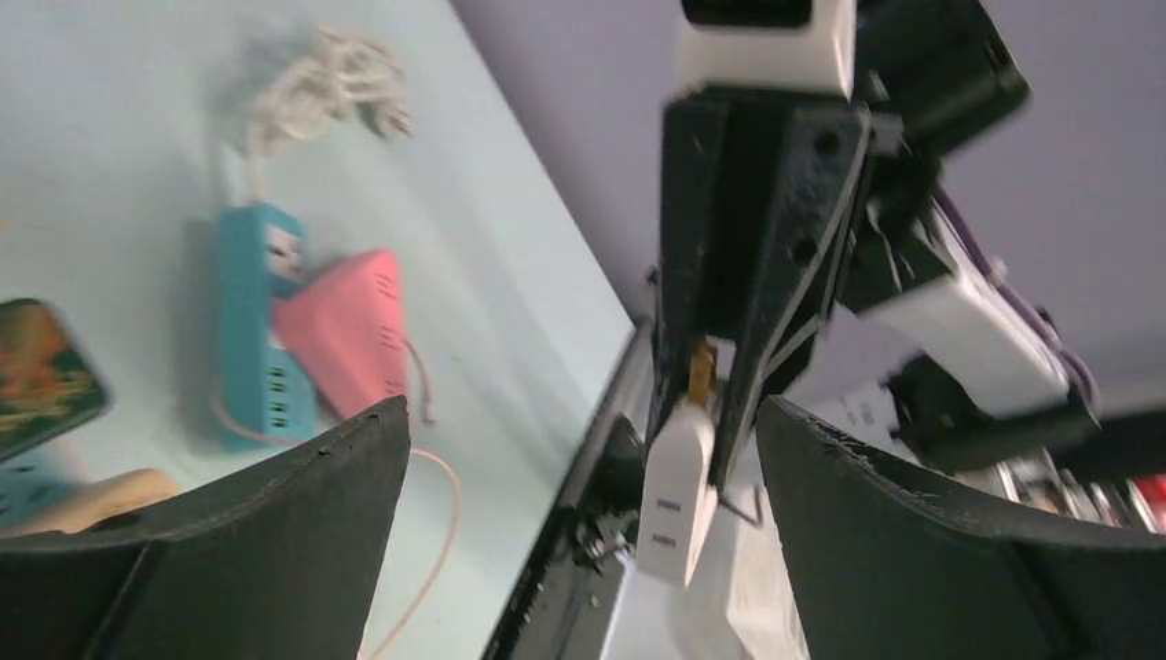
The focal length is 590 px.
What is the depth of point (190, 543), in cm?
6.6
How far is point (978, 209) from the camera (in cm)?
70.4
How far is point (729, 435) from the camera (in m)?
0.189
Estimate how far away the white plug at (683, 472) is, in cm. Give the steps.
Real span ~ 5.4 cm
Edges: (668, 580), (693, 406)
Span in pixels = sqrt((693 - 668)**2 + (580 - 406)**2) = 176 px
Distance = focal length * real span / span in pixels = 590 * 5.4 / 176 = 18.1 cm
